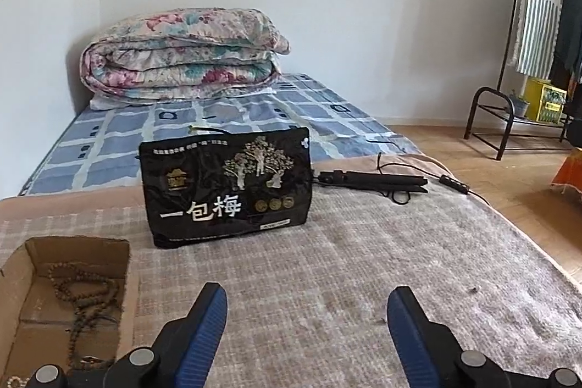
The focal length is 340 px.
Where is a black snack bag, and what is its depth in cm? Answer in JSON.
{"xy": [208, 187], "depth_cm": 43.5}
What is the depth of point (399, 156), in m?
0.784
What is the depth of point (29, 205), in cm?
46.2
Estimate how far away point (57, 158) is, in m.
0.686
